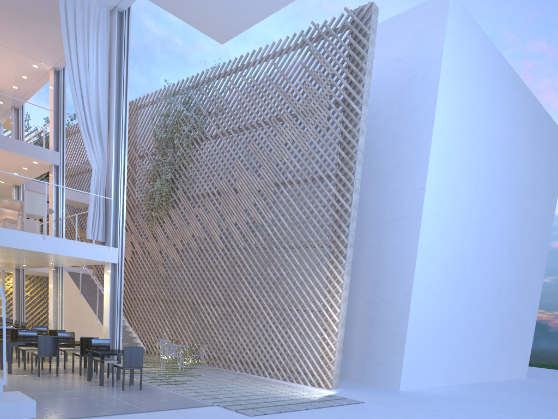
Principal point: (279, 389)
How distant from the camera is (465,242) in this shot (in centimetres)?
636

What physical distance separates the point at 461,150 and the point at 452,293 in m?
1.83

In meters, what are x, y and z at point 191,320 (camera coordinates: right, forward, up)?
(-1.33, 6.84, 1.06)

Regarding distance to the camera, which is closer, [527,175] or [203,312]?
[203,312]

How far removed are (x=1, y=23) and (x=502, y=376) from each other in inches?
347

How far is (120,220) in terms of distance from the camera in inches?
193

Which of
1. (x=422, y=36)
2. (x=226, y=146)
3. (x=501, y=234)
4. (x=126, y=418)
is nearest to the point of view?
(x=126, y=418)

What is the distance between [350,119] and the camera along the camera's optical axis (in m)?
5.01

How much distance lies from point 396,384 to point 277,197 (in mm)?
2845

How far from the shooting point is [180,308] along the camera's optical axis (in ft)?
22.9

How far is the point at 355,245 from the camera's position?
619 cm

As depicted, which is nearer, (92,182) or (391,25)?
(92,182)

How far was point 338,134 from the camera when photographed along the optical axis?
504cm

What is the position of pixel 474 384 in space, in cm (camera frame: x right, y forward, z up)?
(319, 731, 9)

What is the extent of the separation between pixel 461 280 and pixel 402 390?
201 cm

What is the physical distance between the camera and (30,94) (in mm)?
6638

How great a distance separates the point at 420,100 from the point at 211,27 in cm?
256

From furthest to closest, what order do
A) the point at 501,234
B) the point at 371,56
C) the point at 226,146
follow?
1. the point at 501,234
2. the point at 226,146
3. the point at 371,56

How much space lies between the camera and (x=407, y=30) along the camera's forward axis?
548 centimetres

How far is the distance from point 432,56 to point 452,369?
400 centimetres

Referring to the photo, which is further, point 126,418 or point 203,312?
point 203,312

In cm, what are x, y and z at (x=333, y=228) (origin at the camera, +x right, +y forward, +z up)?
(64, 522, 188)

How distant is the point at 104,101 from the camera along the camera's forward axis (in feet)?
15.4
